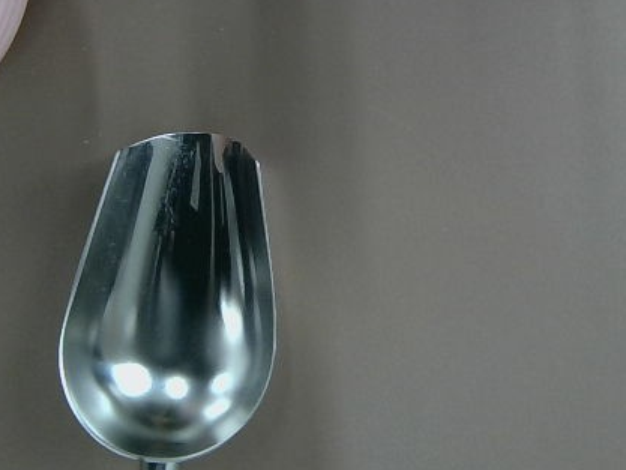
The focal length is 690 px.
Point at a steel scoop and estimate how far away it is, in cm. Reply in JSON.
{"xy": [170, 313], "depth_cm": 31.8}
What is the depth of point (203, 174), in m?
0.33
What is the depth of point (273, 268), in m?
0.35
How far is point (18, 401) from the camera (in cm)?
35.5
